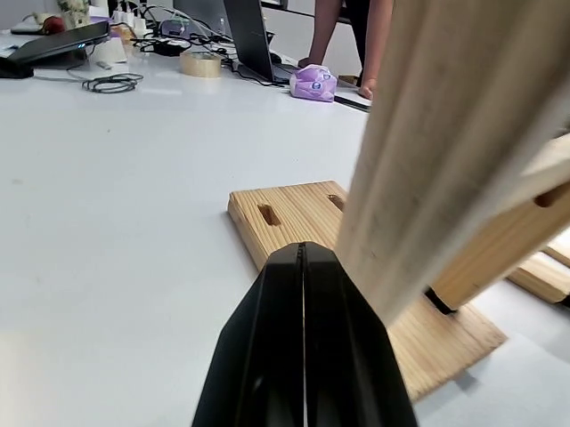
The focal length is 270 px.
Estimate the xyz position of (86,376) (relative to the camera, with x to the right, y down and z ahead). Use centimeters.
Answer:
(-11.5, 8.0, 14.8)

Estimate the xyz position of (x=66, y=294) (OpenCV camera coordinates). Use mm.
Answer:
(-157, 43, 185)

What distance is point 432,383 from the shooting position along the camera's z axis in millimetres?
159

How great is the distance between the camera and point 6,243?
0.212 metres

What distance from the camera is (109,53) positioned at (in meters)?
0.722

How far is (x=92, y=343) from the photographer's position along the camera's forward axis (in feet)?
0.533

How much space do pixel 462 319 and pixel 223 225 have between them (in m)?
0.220

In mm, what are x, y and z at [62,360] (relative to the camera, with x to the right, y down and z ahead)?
(-132, 74, 153)

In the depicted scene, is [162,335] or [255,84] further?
[255,84]

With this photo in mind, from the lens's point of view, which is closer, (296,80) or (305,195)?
(305,195)

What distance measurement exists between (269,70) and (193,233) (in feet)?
2.602

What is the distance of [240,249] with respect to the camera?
9.74 inches

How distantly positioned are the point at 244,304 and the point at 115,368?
0.135 metres

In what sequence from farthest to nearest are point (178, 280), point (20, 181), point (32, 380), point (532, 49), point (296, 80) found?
point (296, 80)
point (20, 181)
point (178, 280)
point (32, 380)
point (532, 49)

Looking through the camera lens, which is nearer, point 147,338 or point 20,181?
point 147,338

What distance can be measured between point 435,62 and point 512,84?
0.021 m

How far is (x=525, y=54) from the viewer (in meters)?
0.065

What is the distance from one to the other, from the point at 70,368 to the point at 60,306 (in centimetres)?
4.9

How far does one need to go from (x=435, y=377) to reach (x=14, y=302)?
10.67 inches

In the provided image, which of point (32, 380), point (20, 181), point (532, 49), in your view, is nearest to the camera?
point (532, 49)

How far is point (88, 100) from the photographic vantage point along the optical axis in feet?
1.621

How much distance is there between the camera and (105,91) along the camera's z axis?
1.770 ft

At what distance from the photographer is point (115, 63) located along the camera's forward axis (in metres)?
0.734
